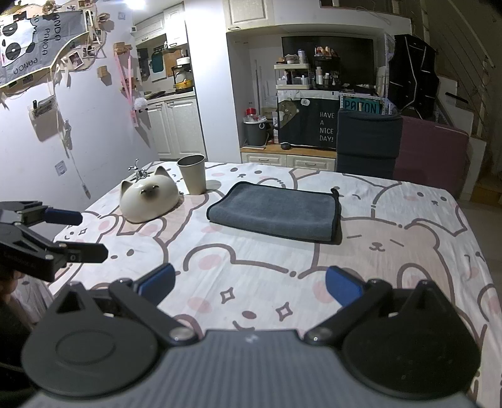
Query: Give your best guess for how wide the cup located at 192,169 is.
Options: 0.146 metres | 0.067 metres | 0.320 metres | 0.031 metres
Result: 0.067 metres
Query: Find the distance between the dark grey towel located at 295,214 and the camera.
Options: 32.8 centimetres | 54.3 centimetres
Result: 54.3 centimetres
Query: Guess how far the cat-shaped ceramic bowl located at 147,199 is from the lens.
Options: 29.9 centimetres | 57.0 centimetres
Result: 57.0 centimetres
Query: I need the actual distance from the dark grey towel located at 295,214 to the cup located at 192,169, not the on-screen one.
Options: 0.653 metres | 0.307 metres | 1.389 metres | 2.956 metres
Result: 0.307 metres
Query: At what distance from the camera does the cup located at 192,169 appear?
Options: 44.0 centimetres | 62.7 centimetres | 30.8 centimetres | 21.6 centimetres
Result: 62.7 centimetres
